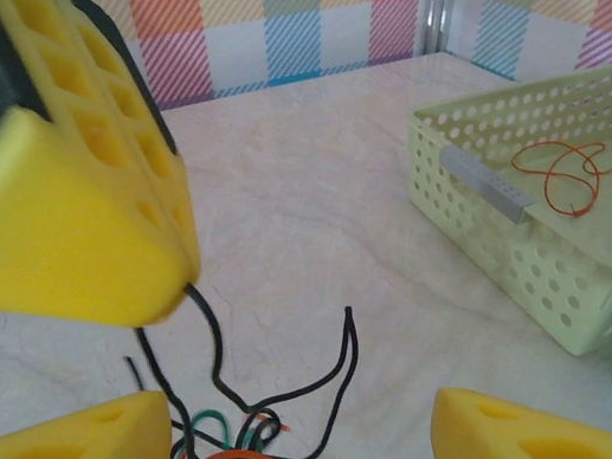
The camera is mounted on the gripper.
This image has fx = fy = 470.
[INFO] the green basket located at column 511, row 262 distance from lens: 31 cm
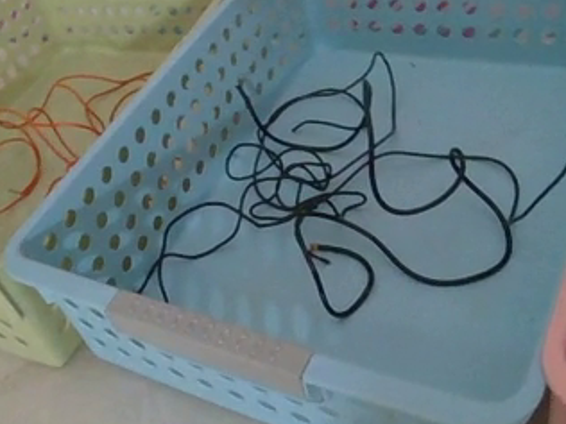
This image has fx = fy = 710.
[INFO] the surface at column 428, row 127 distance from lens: 41 cm
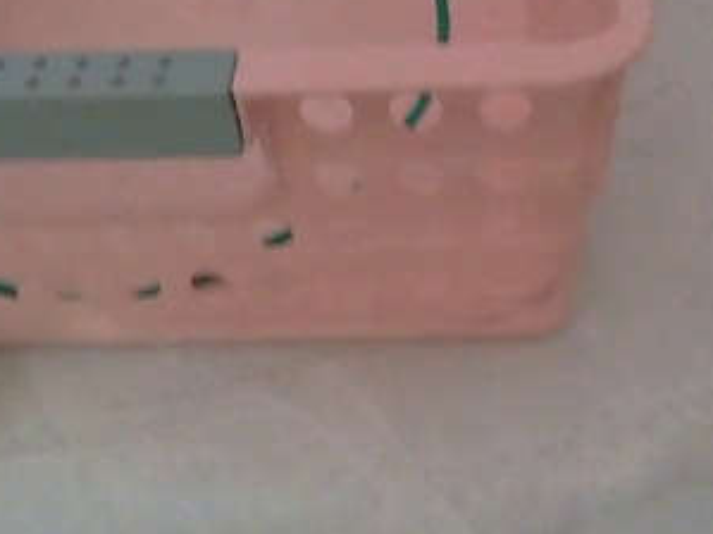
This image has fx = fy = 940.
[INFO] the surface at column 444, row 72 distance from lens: 14 cm
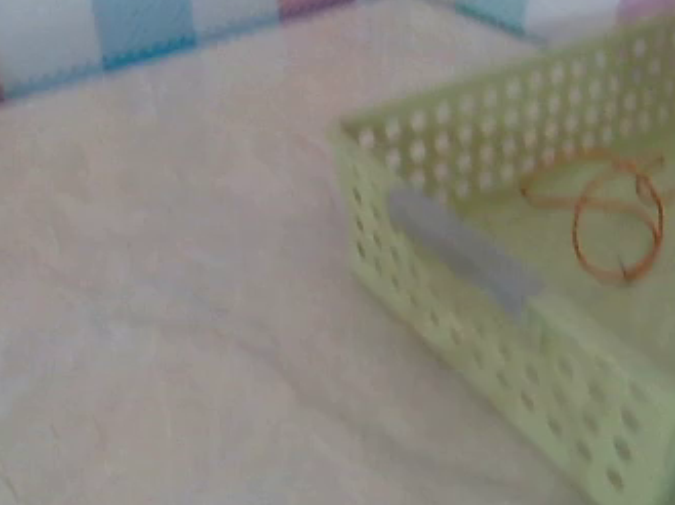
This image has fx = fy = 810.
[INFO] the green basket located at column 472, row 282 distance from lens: 29 cm
